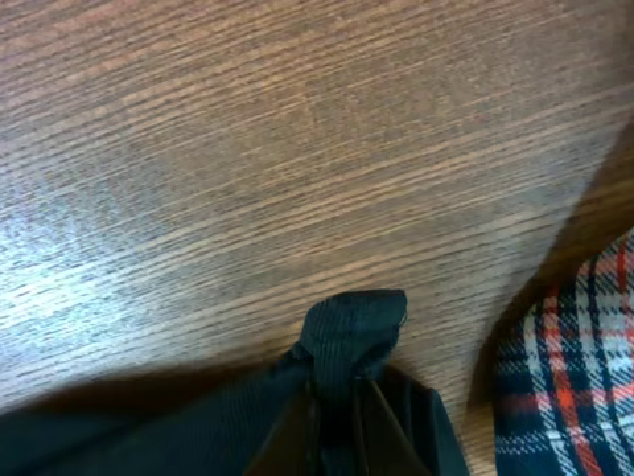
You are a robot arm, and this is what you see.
What's the depth to the point at (160, 262)?
14.0 cm

What's the camera depth reading for the point at (205, 180)?
13.6 cm

Can you tell how far the point at (176, 284) is from the camera?
14.1 cm

Find out if the point at (293, 32) is farther than 20 cm from the camera
True or false?
False

From the camera, how far is the point at (464, 344)?
13.7 cm

What's the length of the vector from the point at (205, 180) to the point at (176, 284)?
3.5 cm

depth of the point at (472, 410)
14.0 cm

